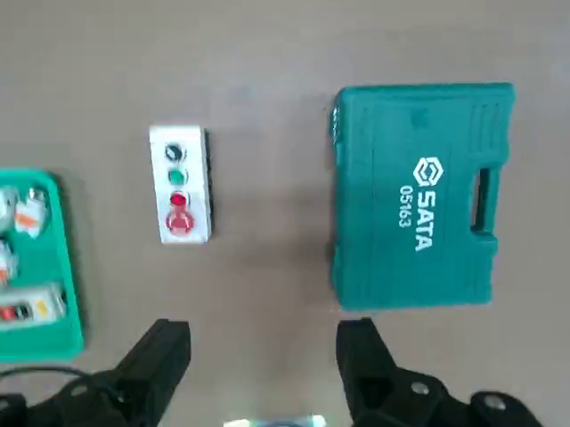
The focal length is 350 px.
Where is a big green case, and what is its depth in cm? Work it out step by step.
Position in the image: (426, 142)
Edges: (422, 86), (423, 306)
Span in the image = √((423 - 422)² + (306 - 86)²) = 220 px
Real span ≈ 33.8 cm
Depth = focal length · real span / span in the image = 350 · 33.8 / 220 = 53.8 cm
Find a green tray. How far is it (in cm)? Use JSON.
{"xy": [44, 262], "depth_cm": 58.4}
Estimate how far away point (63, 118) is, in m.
0.533
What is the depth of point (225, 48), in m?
0.518
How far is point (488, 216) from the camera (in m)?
0.548
